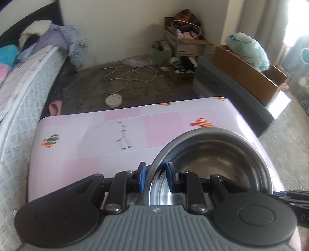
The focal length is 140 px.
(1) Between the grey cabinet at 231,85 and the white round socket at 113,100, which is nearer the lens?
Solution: The grey cabinet.
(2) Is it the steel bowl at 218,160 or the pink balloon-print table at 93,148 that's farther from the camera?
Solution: The pink balloon-print table.
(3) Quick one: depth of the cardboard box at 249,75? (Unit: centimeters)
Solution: 52.4 cm.
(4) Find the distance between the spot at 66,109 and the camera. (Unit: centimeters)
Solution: 101.3 cm.
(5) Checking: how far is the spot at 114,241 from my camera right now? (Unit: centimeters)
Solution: 4.0 cm.
